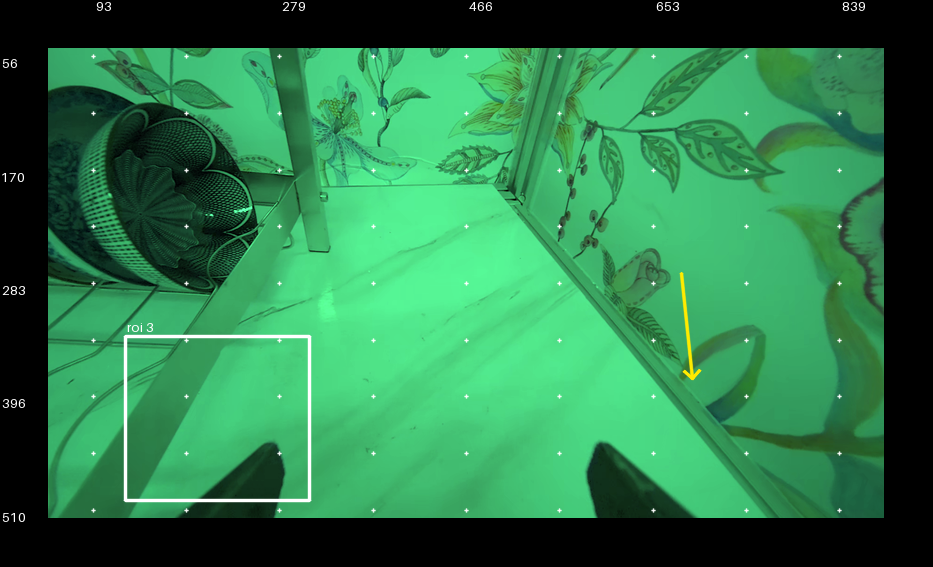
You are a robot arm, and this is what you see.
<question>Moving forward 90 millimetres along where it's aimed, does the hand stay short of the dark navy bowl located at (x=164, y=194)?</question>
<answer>Yes.</answer>
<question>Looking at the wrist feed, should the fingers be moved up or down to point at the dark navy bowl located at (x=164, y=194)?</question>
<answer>Up.</answer>
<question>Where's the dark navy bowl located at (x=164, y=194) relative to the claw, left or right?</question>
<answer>Left.</answer>
